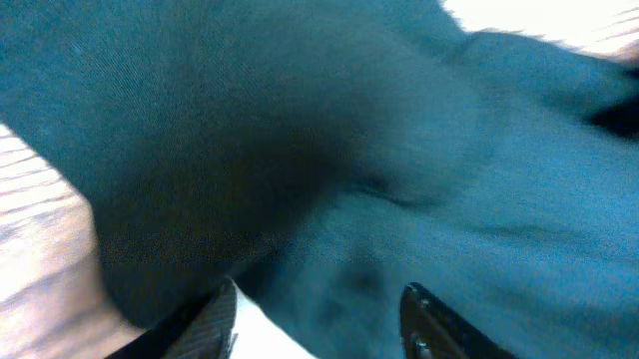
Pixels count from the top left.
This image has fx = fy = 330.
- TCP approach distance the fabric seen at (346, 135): 47 millimetres
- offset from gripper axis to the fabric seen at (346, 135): right by 11 millimetres, up by 34 millimetres
